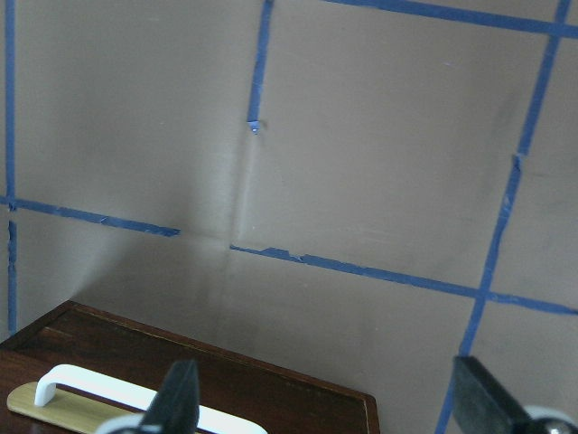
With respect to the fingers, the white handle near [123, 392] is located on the left.
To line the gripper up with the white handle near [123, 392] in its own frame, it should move 0.13 m left and 0.07 m down.
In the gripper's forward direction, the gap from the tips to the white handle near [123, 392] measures 0.12 m.
